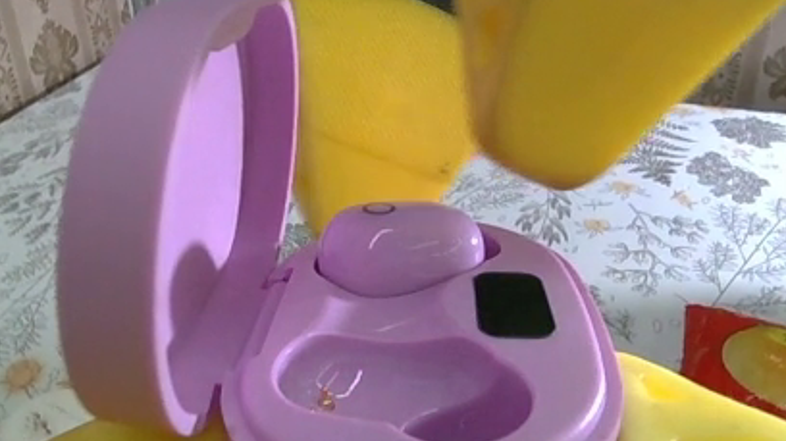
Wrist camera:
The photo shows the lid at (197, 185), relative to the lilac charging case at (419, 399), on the left.
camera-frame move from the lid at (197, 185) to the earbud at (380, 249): 20 mm to the right, 8 mm down and 5 mm forward
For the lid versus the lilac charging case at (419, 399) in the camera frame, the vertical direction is up.
